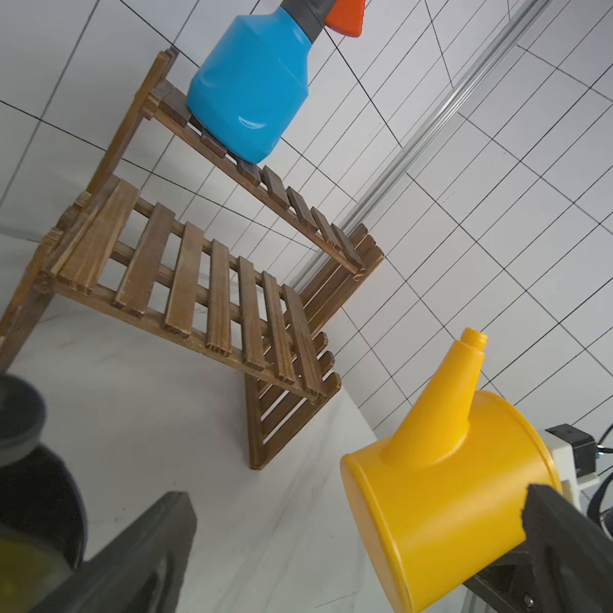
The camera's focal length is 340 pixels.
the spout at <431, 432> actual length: 69 mm
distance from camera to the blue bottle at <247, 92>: 320 mm
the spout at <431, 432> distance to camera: 183 mm
